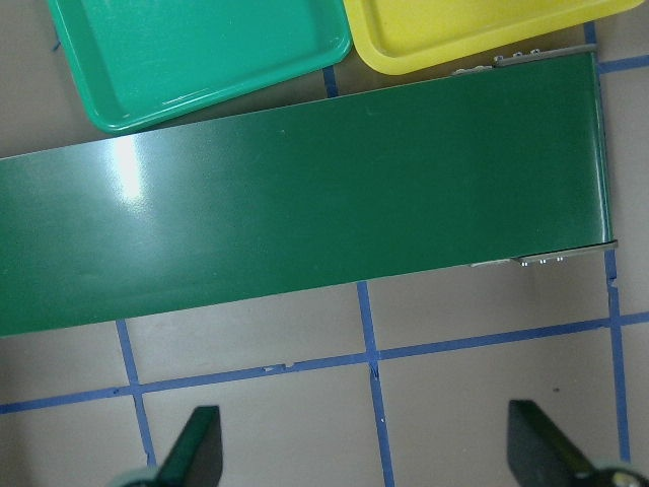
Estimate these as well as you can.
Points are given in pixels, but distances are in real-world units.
Operator: Measure how far pixel [97, 183] and pixel [274, 35] are from each other. Reply in plain English.
Robot: I get 8.0 inches.
Operator: between pixel [597, 321] and pixel [97, 183] which is further from camera
Reply in plain English.
Robot: Pixel [597, 321] is further.
Operator: From this vantage point, how far off is pixel [130, 92]? Reply in plain English.
Robot: 17.4 inches.
